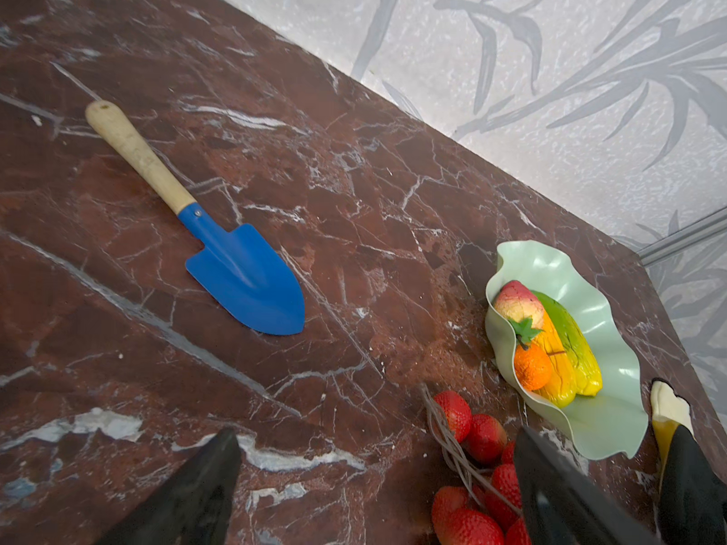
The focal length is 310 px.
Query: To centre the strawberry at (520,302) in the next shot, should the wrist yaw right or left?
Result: right
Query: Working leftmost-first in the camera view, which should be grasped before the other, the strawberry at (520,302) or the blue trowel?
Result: the blue trowel
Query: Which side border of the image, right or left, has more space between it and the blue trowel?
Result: right
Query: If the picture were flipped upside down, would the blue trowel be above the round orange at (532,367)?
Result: no
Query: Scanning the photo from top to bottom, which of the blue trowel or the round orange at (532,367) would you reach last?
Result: the round orange
